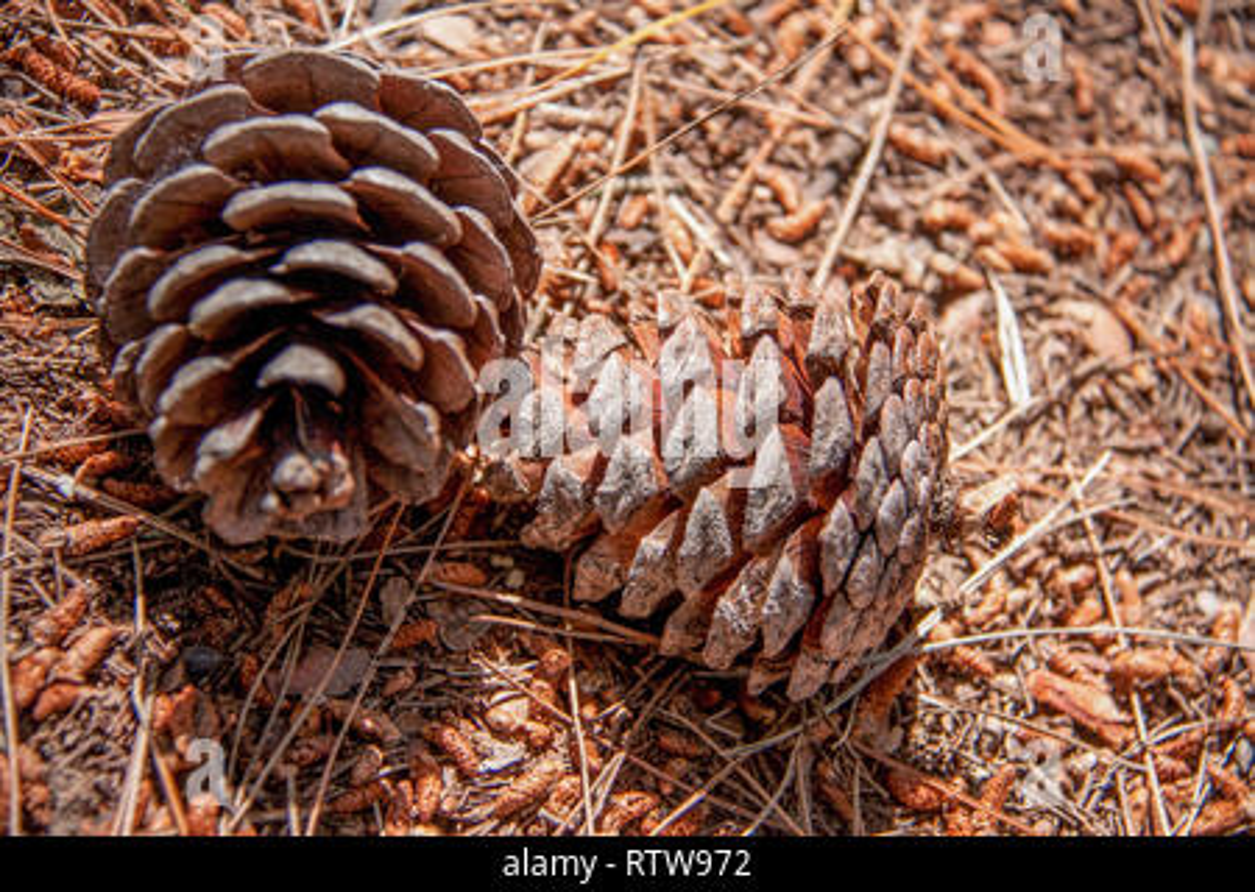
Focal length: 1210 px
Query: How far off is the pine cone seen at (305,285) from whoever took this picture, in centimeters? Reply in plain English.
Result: The distance from the camera to the pine cone seen at (305,285) is 18.9 centimeters.
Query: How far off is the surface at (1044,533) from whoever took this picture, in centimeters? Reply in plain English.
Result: The distance from the camera to the surface at (1044,533) is 26.1 centimeters.
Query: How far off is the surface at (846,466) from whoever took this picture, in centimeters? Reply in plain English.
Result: The distance from the camera to the surface at (846,466) is 20.5 centimeters.
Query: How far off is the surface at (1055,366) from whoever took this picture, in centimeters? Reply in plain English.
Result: The distance from the camera to the surface at (1055,366) is 28.0 centimeters.
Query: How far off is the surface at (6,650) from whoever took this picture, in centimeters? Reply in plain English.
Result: The distance from the camera to the surface at (6,650) is 19.9 centimeters.
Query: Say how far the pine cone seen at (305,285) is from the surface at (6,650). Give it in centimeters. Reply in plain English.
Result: The vector from the pine cone seen at (305,285) to the surface at (6,650) has a length of 7.9 centimeters.
